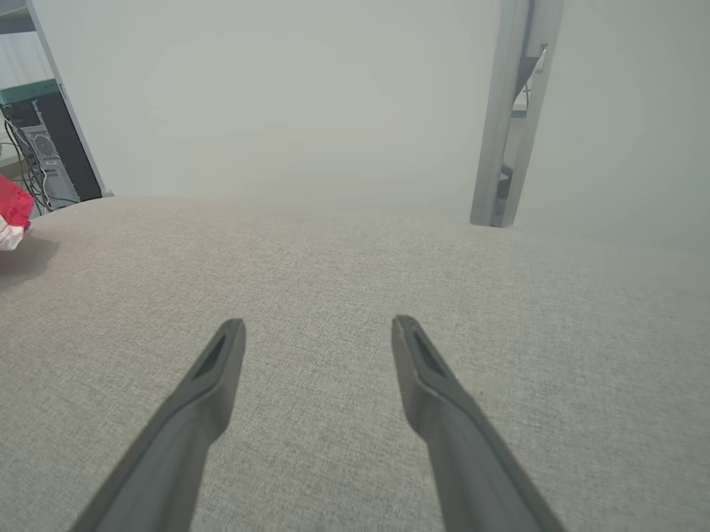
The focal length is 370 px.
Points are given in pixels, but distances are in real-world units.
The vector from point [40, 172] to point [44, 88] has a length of 31.5 cm.
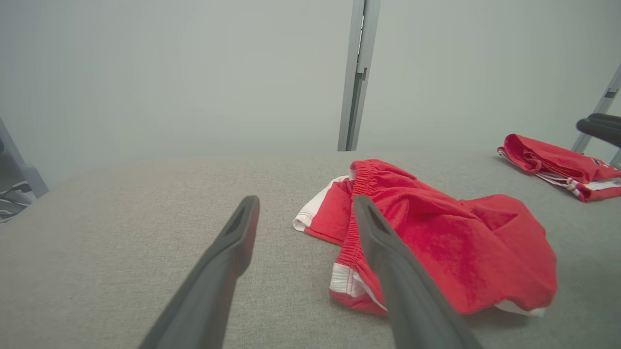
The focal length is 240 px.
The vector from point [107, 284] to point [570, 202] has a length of 59.1 cm.
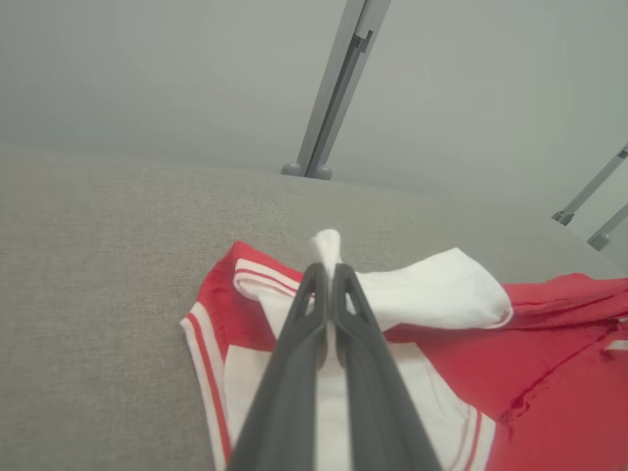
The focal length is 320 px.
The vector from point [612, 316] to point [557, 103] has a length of 68.4 cm.
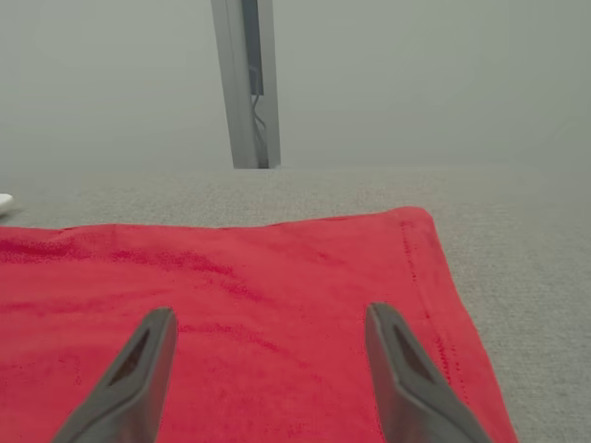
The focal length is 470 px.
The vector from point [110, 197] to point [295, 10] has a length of 36.6 cm.
